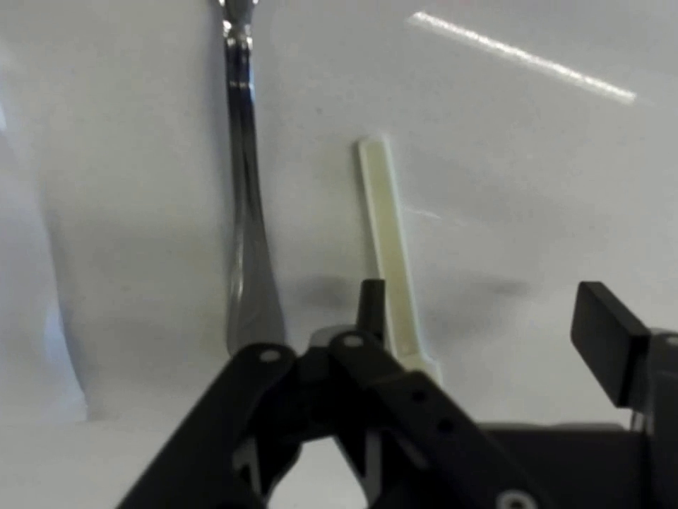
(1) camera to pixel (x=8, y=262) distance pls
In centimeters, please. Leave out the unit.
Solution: 16.3
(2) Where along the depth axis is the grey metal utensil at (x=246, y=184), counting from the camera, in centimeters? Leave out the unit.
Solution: 15.6
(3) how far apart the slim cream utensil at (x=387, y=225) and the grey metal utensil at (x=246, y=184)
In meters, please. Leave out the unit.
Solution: 0.046
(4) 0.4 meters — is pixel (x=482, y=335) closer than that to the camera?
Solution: Yes.
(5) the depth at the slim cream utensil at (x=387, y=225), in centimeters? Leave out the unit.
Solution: 16.7
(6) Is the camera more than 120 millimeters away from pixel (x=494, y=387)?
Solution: Yes.
